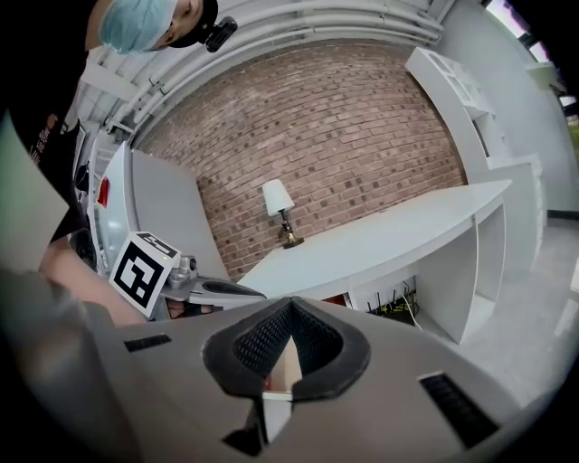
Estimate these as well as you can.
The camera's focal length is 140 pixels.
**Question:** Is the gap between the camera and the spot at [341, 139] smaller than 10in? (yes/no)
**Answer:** No.

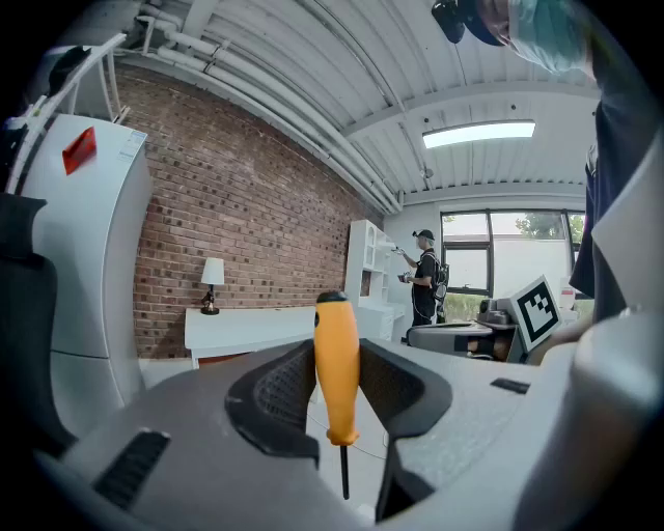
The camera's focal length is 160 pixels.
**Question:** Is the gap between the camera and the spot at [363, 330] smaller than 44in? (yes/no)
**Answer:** No.

